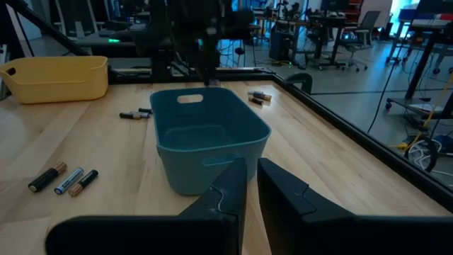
- left-right and up-down from the gripper axis to the slim blue battery at column 71, row 179: left by 219 mm, down by 114 mm
- gripper tip distance to the teal bin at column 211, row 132: 324 mm
- required lateral move for the copper-topped battery at column 41, row 181: left
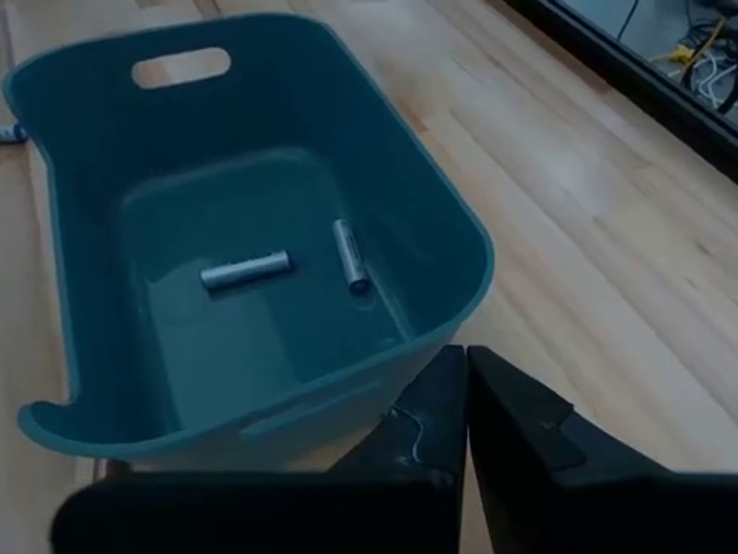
- gripper tip distance to the silvery battery at column 232, row 274: 167 mm
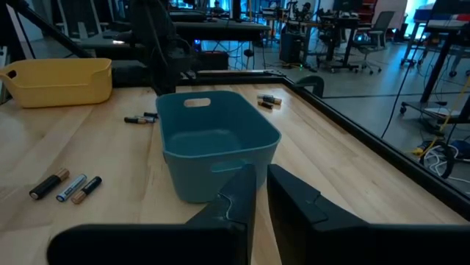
- gripper tip distance to the teal bin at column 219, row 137: 326 mm
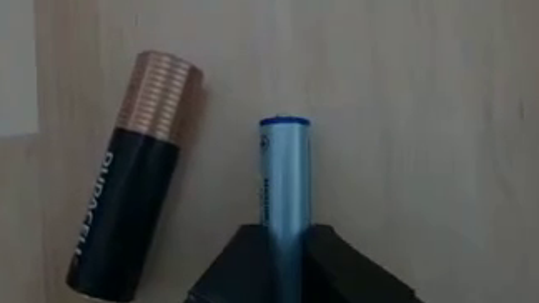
- gripper tip distance to the fatter copper-topped battery at column 158, row 109: 37 mm
